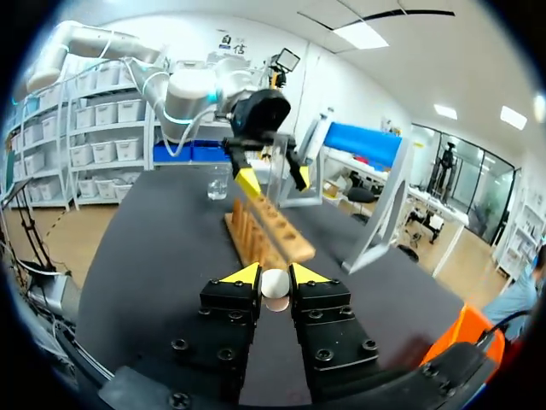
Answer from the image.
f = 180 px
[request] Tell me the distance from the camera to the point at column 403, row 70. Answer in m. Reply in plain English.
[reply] The point at column 403, row 70 lies at roughly 1.96 m from the camera.
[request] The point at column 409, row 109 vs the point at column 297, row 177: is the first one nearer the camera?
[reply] no
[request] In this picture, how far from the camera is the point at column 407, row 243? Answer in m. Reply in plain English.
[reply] The scene depth at the point at column 407, row 243 is 1.92 m.
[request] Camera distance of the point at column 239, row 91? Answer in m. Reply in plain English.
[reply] The camera sees the point at column 239, row 91 at a depth of 0.29 m.
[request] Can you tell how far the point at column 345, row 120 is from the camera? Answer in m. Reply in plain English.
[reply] From the lens, the point at column 345, row 120 is about 3.07 m away.
